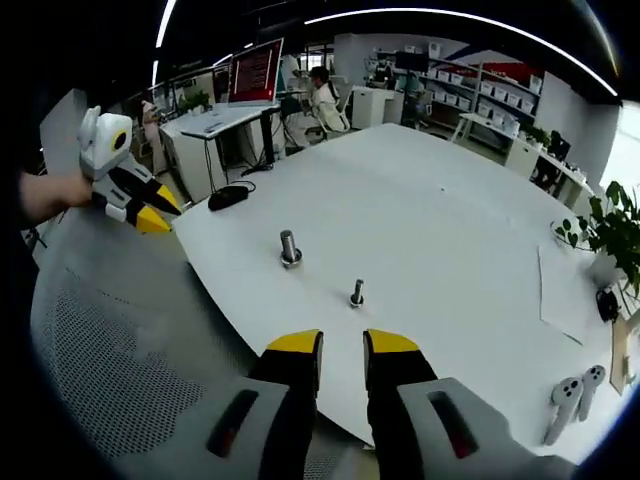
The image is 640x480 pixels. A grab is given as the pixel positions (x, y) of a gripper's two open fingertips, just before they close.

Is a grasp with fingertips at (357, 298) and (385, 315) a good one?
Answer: No

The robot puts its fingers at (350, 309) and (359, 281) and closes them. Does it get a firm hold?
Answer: Yes

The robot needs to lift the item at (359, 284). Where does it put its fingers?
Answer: [[343, 287], [370, 305]]

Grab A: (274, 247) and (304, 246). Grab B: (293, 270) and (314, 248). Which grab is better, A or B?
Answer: A

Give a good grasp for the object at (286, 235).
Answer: [[275, 247], [303, 249]]

